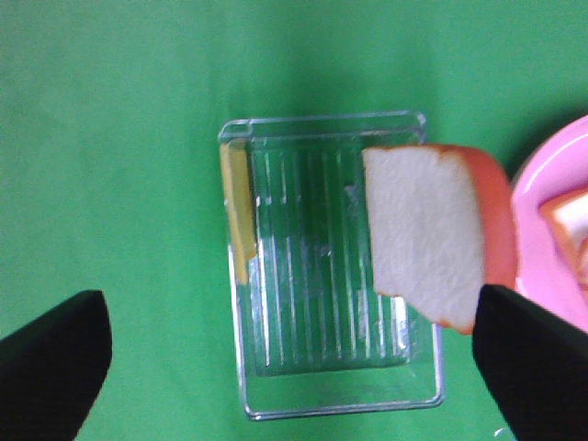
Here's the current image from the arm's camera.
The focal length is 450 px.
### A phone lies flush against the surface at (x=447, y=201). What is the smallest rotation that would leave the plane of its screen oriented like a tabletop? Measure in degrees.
Roughly 80°

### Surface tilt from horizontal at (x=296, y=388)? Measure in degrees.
Roughly 0°

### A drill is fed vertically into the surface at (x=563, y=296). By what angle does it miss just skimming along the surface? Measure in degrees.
Roughly 80°

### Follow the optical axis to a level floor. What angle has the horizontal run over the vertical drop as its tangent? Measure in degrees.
Roughly 5°

